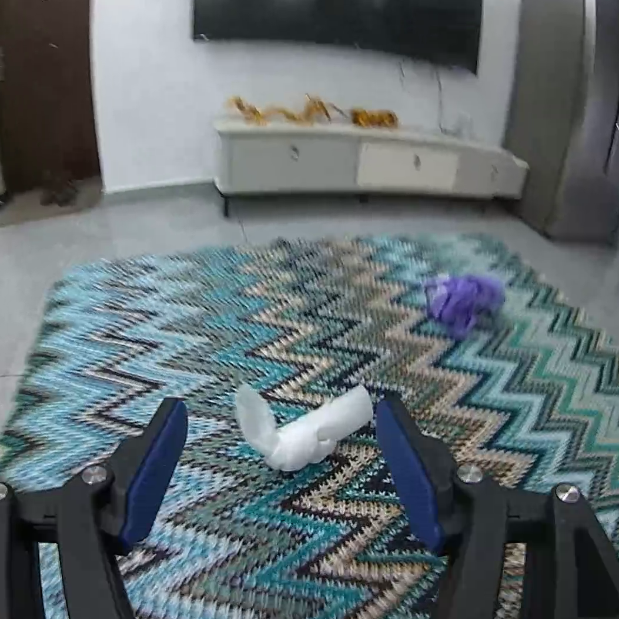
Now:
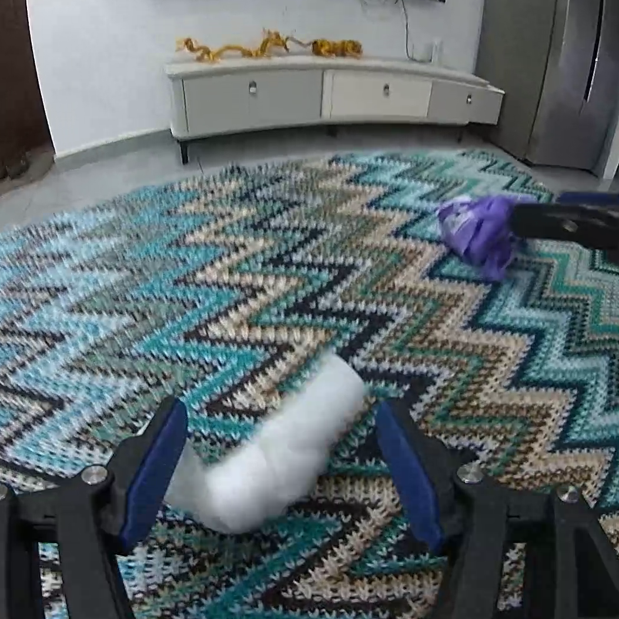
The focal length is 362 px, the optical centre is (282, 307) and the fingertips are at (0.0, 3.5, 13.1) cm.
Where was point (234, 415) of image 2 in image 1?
[274, 401]
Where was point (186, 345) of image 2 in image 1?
[245, 358]
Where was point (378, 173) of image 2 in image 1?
[387, 253]
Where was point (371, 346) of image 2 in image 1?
[362, 370]
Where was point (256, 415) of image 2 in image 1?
[288, 402]
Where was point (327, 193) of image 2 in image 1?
[347, 267]
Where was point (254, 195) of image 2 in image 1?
[294, 264]
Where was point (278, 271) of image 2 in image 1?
[308, 320]
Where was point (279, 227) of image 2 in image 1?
[310, 289]
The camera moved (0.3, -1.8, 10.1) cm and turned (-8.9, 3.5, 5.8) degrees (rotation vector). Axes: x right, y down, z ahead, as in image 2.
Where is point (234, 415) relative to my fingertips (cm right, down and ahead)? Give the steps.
In image 1: (274, 401)
Lens distortion: small
Without the rotation = (274, 401) rotated by (8.9, -3.5, -5.8) degrees = (259, 345)
Parallax in y = 345 - 415 = -70 px
Pixels from centre = 345 - 307 = 38 px
Depth = (focal length * move down - pixels from centre * move ahead) / parallax = (362 * (-1.8) - 38 * 10.1) / (-70) = (-651.6 - 383.8) / (-70) = -1035.4 / (-70) = 14.8 cm
Right of the camera ≈ -2.1 cm
Down from the camera ≈ 4.6 cm
Offset = (right, down, depth) - fingertips = (-2.1, 4.6, 14.8) - (0.0, 3.5, 13.1) = (-2.1, 1.1, 1.7) cm
Between the fingers? no
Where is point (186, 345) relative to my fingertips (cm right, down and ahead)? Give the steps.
In image 1: (245, 358)
Lens distortion: small
Without the rotation = (245, 358) rotated by (8.9, -3.5, -5.8) degrees = (225, 306)
Parallax in x = 225 - 186 = 39 px
Pixels from centre = 225 - 282 = -57 px
Depth = (focal length * move right - pixels from centre * move ahead) / parallax = (362 * 0.3 - (-57) * 10.1) / 39 = (108.6 - (-575.7)) / 39 = 684.3 / 39 = 17.5 cm
Right of the camera = (x - centre x) * depth / focal length = (186 - 282) * 17.5 / 362 = -4.6 cm
Down from the camera = (y - centre y) * depth / focal length = (345 - 307) * 17.5 / 362 = 1.8 cm
Offset = (right, down, depth) - fingertips = (-4.6, 1.8, 17.5) - (0.0, 3.5, 13.1) = (-4.6, -1.7, 4.4) cm
Between the fingers? no
